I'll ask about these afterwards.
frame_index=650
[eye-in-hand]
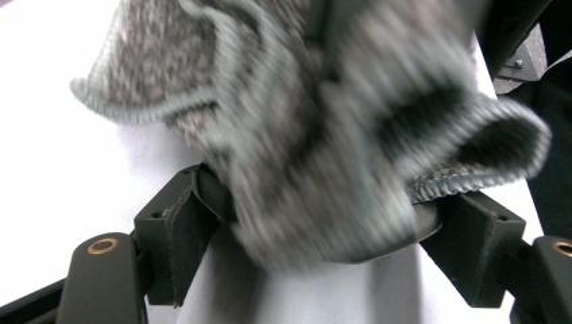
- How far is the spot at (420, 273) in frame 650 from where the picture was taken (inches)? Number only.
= 4.0
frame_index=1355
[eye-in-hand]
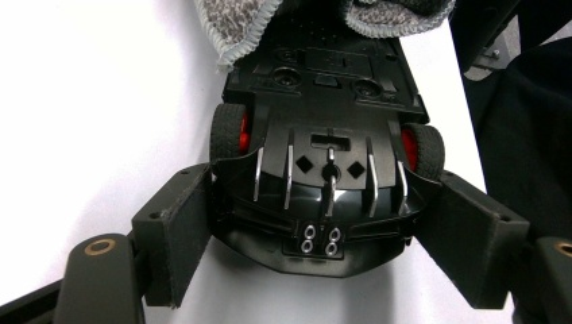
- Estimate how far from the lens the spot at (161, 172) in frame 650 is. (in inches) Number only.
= 4.5
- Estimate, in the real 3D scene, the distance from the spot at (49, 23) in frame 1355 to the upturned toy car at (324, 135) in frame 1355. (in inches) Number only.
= 6.2
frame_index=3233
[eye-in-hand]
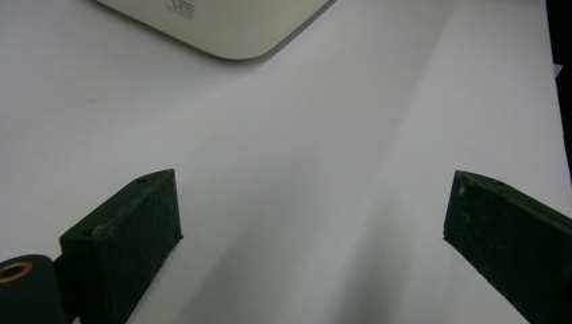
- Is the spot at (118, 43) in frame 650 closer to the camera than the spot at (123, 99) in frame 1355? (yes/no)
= yes
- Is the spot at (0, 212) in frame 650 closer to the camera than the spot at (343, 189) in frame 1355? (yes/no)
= no
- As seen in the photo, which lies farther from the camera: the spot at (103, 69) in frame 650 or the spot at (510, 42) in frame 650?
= spot at (510, 42) in frame 650
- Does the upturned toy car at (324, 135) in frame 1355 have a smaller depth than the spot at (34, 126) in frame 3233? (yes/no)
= yes
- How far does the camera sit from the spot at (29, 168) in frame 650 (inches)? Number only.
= 4.4
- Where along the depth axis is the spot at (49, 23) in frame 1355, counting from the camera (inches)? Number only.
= 5.7
